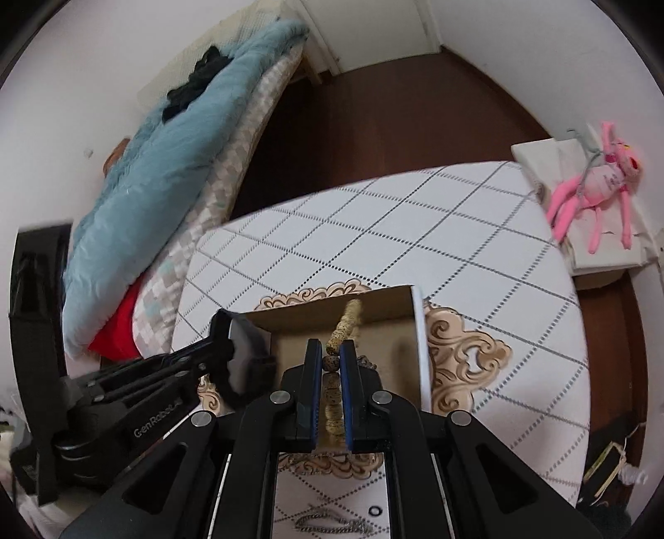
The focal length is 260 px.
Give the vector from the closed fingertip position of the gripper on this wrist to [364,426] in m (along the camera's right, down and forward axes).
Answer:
(0.010, 0.008, -0.060)

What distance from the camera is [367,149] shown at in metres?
1.03

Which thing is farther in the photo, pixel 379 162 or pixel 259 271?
pixel 379 162

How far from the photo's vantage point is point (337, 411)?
0.12 meters

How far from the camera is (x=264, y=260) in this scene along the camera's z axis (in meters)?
0.35

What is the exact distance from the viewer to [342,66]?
1526mm

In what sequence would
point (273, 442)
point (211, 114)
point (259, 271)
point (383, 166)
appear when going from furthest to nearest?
point (383, 166) > point (211, 114) > point (259, 271) > point (273, 442)

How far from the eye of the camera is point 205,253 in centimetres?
42.5

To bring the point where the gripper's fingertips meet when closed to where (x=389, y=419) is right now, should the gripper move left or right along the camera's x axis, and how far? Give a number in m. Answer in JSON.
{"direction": "right", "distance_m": 0.017}

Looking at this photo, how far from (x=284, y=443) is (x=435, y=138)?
1183 mm

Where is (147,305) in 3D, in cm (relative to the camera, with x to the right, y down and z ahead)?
(-34.9, 4.6, 39.6)

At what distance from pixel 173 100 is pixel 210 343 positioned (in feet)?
5.14

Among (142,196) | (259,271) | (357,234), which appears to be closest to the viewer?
(357,234)

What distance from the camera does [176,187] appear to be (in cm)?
43.6

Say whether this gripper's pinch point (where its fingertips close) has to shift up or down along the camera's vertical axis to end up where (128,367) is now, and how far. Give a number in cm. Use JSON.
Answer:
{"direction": "down", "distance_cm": 2.3}

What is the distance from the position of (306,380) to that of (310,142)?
1.38 m

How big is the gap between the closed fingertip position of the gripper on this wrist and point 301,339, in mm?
154

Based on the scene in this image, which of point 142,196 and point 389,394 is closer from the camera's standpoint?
point 389,394

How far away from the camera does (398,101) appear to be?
1.13 metres

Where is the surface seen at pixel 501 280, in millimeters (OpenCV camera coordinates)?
(174, -1, 217)

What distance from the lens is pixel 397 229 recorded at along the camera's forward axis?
0.949 ft

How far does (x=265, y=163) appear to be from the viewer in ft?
4.28

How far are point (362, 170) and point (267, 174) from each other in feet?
1.77

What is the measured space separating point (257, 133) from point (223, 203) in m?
0.33

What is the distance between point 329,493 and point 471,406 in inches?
6.47

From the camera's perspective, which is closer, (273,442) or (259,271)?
(273,442)

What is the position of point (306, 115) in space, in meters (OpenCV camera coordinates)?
(-0.152, -1.076, 1.400)
